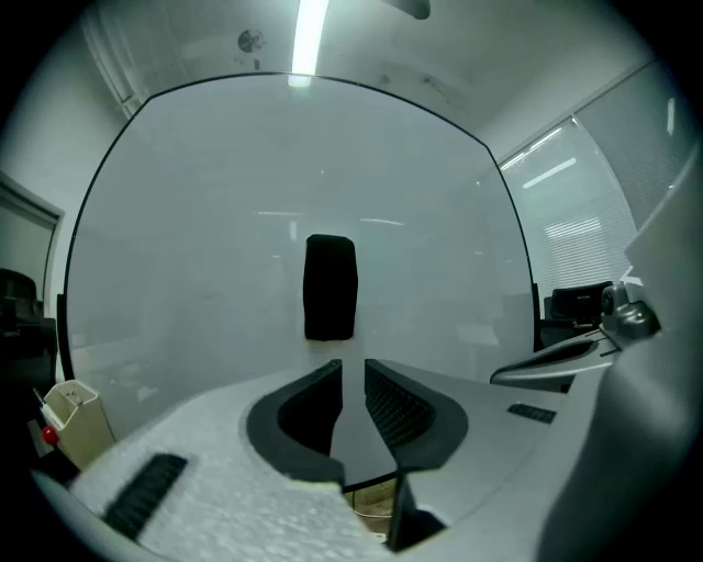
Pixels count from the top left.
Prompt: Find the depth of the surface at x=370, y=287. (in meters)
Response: About 0.204 meters.

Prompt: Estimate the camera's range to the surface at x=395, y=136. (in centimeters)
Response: The depth is 27.3 centimeters.

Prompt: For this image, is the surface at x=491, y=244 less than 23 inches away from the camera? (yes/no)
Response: yes

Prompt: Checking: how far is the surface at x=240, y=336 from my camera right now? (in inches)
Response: Looks like 6.0 inches.

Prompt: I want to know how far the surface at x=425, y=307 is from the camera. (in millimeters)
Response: 225 millimeters, roughly.

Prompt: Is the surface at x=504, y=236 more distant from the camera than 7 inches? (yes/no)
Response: yes

